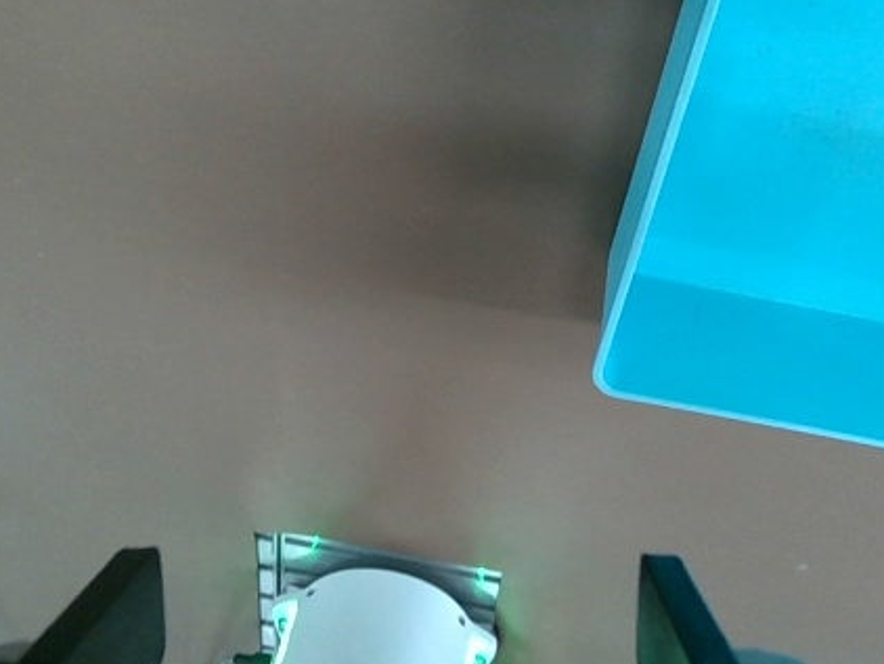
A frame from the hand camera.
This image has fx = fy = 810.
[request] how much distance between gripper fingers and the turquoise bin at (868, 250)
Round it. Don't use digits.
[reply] fifteen inches
